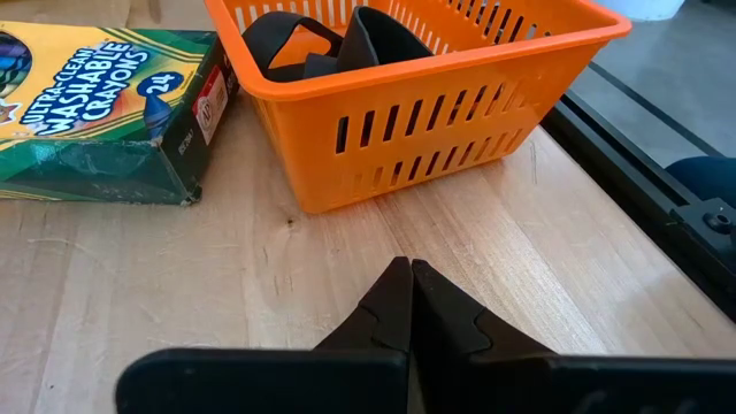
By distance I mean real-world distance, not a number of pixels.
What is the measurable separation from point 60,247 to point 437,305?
0.158 m

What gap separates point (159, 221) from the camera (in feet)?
0.528

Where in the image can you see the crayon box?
[104,104]

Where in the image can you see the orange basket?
[461, 104]

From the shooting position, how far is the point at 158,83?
0.155 meters

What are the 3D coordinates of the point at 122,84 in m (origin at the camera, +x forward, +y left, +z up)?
(0.153, 0.103, 0.052)

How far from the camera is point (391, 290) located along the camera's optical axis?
0.272 ft

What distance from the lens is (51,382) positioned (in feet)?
0.400

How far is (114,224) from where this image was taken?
15.8cm

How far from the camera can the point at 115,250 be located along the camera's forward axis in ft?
0.494

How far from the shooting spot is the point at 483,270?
0.159 meters

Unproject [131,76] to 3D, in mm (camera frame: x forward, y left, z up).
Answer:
(156, 101, 56)

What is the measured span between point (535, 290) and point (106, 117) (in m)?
0.185

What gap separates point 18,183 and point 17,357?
0.225ft

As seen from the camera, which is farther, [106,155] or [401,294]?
[106,155]

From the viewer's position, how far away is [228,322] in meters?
0.137

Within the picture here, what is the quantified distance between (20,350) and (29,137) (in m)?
0.075

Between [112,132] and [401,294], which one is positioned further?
[112,132]
